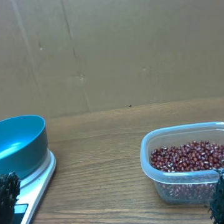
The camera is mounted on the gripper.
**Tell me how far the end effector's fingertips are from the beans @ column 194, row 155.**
about 24.7 cm

